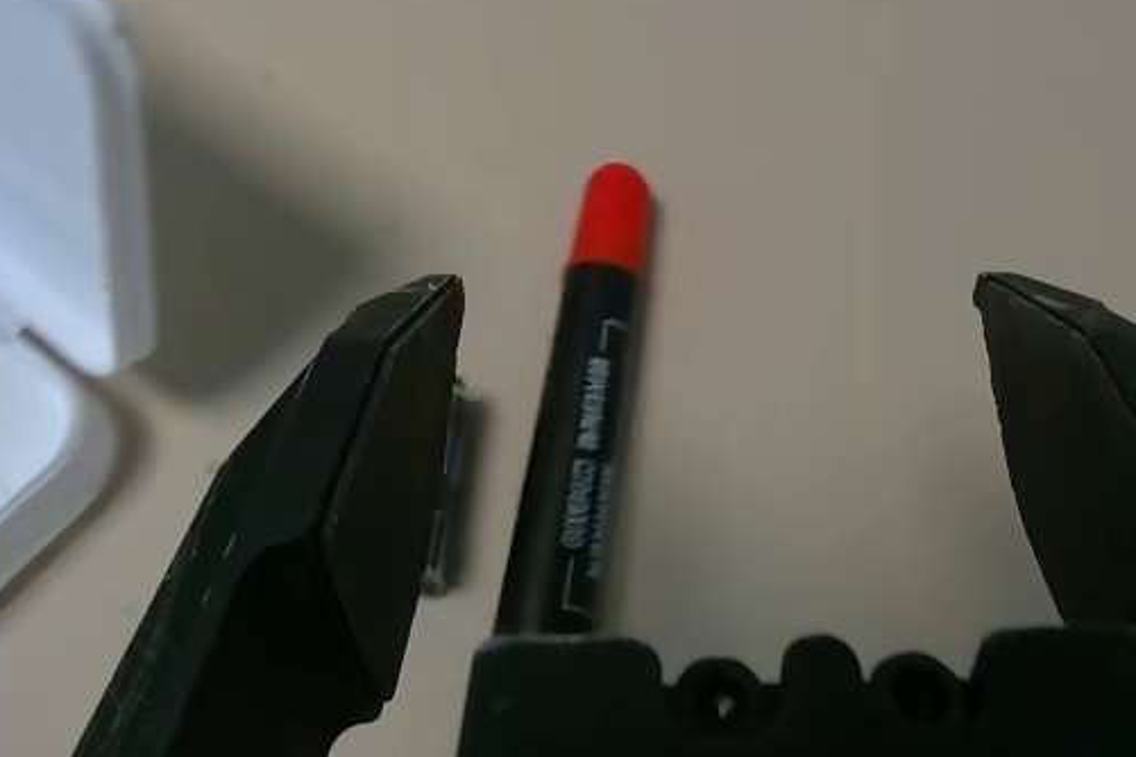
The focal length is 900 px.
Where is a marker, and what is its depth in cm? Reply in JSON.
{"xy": [561, 529], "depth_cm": 17.4}
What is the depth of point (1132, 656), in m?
0.061
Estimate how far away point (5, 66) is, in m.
0.178
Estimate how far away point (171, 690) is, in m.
0.064
